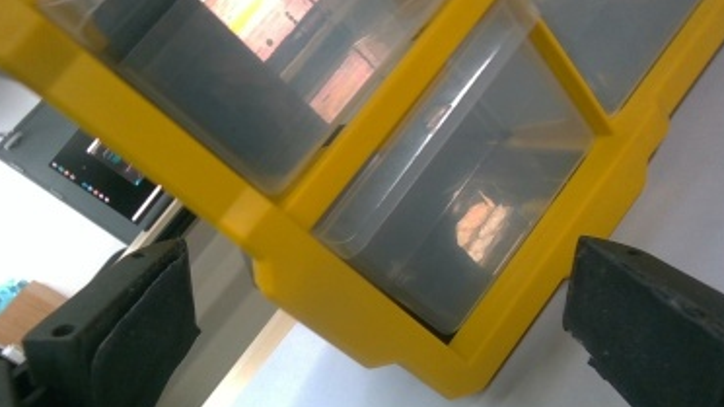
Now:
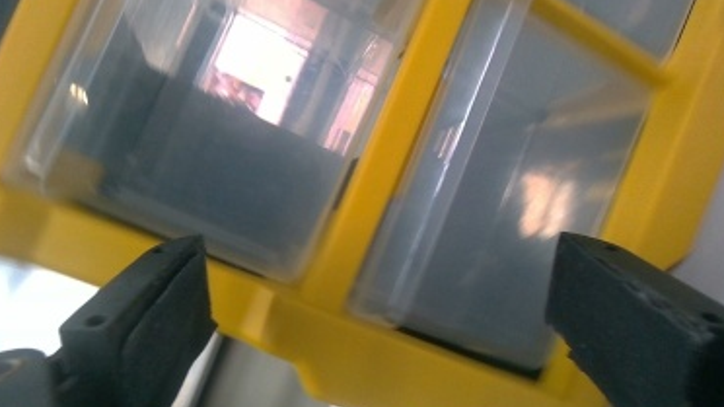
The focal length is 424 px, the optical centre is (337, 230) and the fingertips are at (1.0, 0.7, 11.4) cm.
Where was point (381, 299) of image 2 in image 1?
[344, 233]
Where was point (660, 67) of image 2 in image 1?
[606, 120]
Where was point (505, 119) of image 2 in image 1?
[474, 131]
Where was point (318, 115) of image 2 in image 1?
[307, 67]
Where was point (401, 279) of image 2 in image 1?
[364, 221]
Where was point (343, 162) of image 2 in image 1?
[330, 126]
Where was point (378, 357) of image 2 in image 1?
[329, 277]
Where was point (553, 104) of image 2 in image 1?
[518, 127]
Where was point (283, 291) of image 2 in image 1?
[264, 198]
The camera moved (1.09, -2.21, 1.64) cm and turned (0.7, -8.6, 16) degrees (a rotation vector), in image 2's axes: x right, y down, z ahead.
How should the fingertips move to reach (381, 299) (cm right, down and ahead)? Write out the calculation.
Match in image 1: (344, 233)
Lens distortion: small
Without the rotation = (344, 233) rotated by (-0.7, 8.6, -16) degrees = (409, 227)
Shift in y = 227 - 299 = -72 px
Pixels from centre = 227 - 230 = -3 px
Depth = (focal length × move down - pixels from centre × move ahead) / shift = (424 × (-2.21) - (-3) × 1.64) / (-72) = (-937.04 - (-4.92)) / (-72) = -932.12 / (-72) = 12.9 cm
Right of the camera = (x - centre x) × depth / focal length = (381 - 337) × 12.9 / 424 = 1.3 cm
Down from the camera = (y - centre y) × depth / focal length = (299 - 230) × 12.9 / 424 = 2.1 cm
From the fingertips = (right, down, depth) - fingertips = (1.3, 2.1, 12.9) - (1.0, 0.7, 11.4) = (0.3, 1.4, 1.5) cm
Between the fingers? maybe
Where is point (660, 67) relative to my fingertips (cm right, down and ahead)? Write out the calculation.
Match in image 1: (606, 120)
Lens distortion: small
Without the rotation = (606, 120) rotated by (-0.7, 8.6, -16) degrees = (656, 27)
Shift in y = 27 - 67 = -40 px
Pixels from centre = 27 - 230 = -203 px
Depth = (focal length × move down - pixels from centre × move ahead) / shift = (424 × (-2.21) - (-203) × 1.64) / (-40) = (-937.04 - (-332.92)) / (-40) = -604.12 / (-40) = 15.1 cm
Right of the camera ≈ 11.7 cm
Down from the camera ≈ -5.9 cm
From the fingertips = (right, down, depth) - fingertips = (11.7, -5.9, 15.1) - (1.0, 0.7, 11.4) = (10.7, -6.6, 3.7) cm
Between the fingers? no
